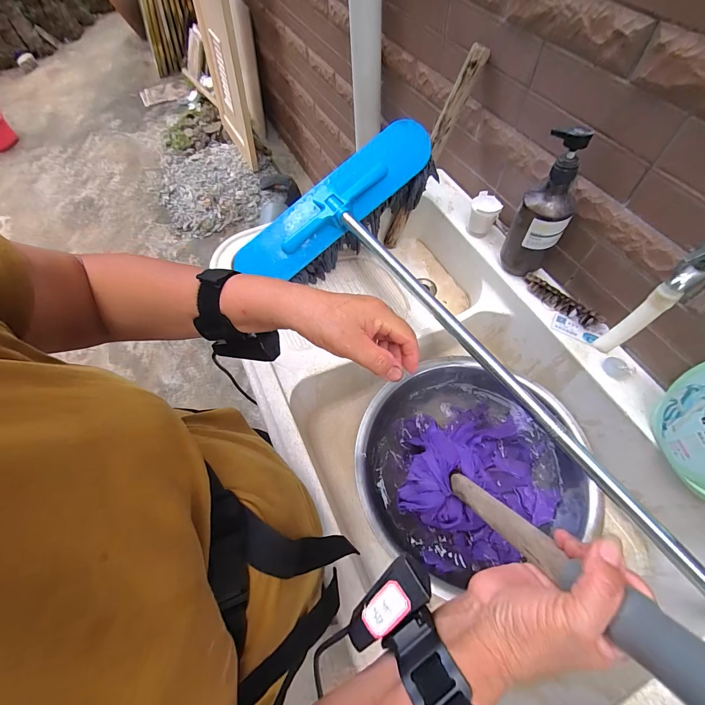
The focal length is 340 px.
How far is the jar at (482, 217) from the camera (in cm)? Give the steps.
Opposite edges: (494, 195), (468, 233)
True size parallel to the image plane ≈ 9.5 cm
Size in the image = √((494 − 468)² + (233 − 195)²) = 46 px
Distance = focal length × true size ÷ size in the image = 340 × 9.5 ÷ 46 = 70.2 cm
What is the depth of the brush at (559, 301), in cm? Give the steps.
Opposite edges: (524, 279), (599, 326)
True size parallel to the image plane ≈ 16.2 cm
Size in the image = √((599 − 524)² + (326 − 279)²) = 89 px
Distance = focal length × true size ÷ size in the image = 340 × 16.2 ÷ 89 = 61.9 cm
